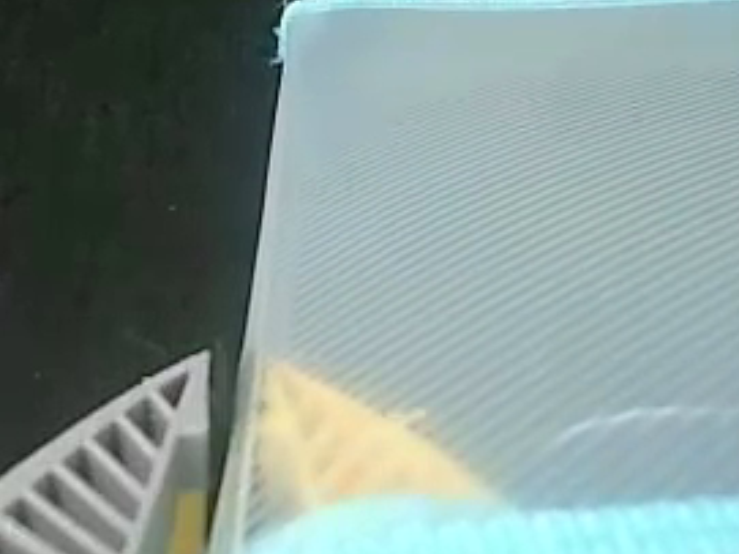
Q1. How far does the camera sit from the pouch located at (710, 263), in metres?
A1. About 0.228 metres.

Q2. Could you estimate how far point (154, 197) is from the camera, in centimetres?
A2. Estimated at 26.8 centimetres.

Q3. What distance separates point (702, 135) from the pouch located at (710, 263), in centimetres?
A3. My estimate is 3.2 centimetres.

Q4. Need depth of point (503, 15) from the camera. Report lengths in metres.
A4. Roughly 0.273 metres from the viewpoint.

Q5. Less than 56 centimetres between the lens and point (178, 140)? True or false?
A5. true

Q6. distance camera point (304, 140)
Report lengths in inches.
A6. The camera is 9.9 inches from point (304, 140).

